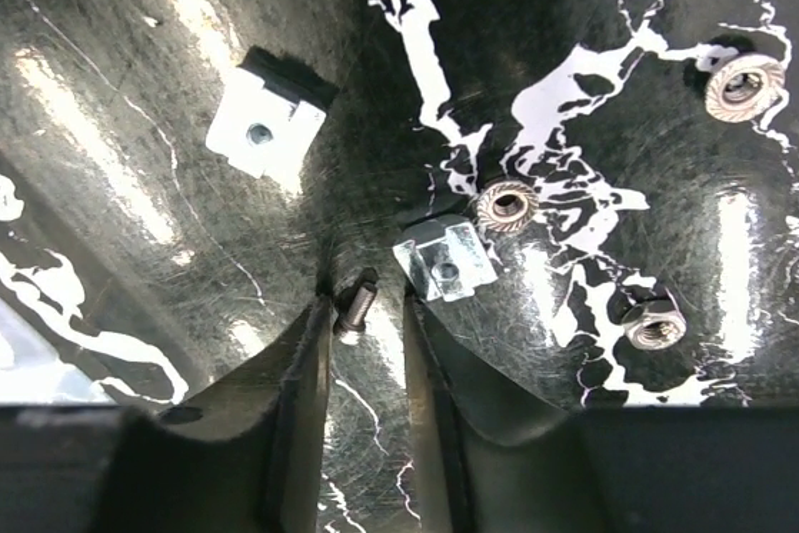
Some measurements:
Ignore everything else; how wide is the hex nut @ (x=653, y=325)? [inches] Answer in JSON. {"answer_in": 0.5}
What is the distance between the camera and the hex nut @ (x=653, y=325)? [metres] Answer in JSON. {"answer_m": 0.148}
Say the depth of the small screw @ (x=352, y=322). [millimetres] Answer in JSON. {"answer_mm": 154}
